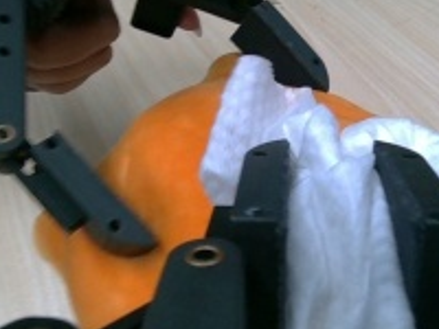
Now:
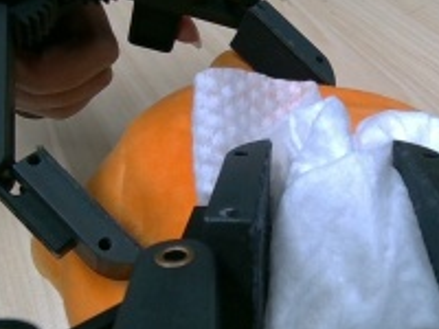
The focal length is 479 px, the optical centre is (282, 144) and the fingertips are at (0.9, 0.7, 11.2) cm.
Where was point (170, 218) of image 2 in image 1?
[175, 209]
